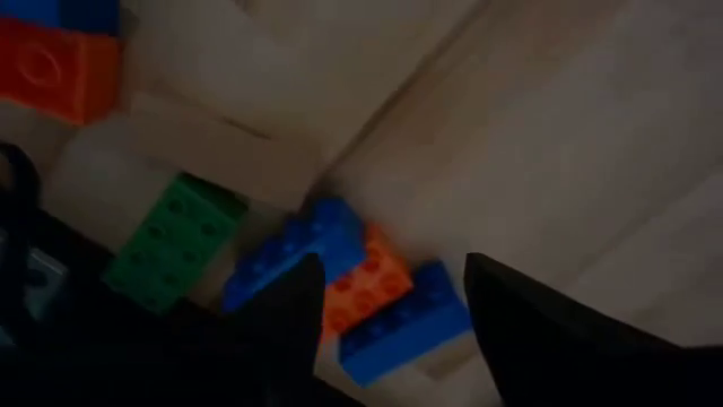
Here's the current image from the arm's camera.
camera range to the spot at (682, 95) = 16 cm.
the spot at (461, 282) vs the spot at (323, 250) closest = The spot at (323, 250).
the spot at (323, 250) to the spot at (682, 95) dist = 17 cm.
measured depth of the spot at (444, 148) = 16 cm.
